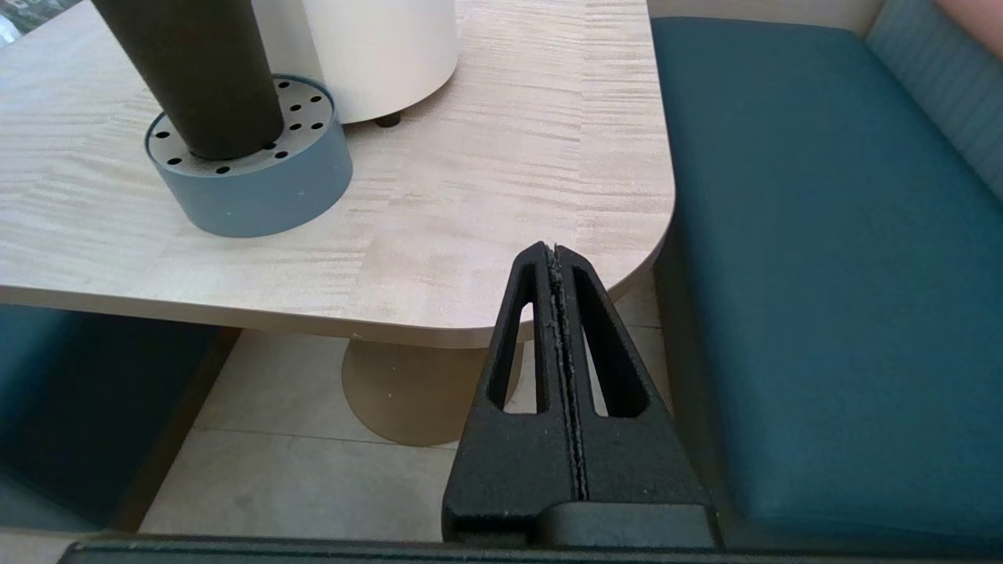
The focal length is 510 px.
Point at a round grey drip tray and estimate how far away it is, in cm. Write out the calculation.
Pixel: (255, 194)
Edge pixels: (170, 189), (342, 132)
Size in pixels = √((342 - 170)² + (189 - 132)²) = 181 px
True size ≈ 11.1 cm
Distance = focal length · true size / size in pixels = 510 · 11.1 / 181 = 31.3 cm
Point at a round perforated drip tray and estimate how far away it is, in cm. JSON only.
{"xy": [308, 110], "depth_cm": 34.4}
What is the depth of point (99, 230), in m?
0.34
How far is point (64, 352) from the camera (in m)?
0.69
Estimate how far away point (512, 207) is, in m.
0.35
